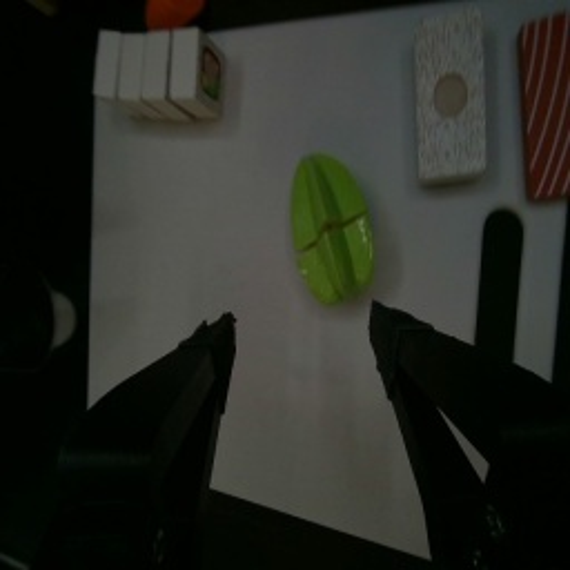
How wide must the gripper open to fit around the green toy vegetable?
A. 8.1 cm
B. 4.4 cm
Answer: B.
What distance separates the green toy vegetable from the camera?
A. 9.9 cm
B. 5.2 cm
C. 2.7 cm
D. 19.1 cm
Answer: D.
